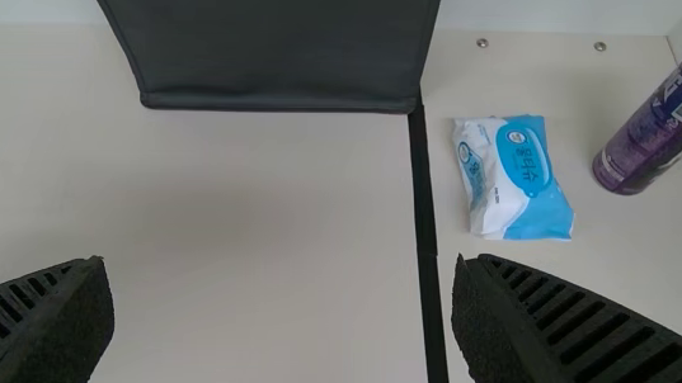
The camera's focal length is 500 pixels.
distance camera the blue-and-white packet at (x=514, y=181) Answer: roughly 44.2 centimeters
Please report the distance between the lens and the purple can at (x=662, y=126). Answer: roughly 41.8 centimeters
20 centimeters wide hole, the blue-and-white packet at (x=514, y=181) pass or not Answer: yes
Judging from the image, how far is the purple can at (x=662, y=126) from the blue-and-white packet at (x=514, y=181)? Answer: roughly 12.8 centimeters
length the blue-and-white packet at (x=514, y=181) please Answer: roughly 11.8 centimeters
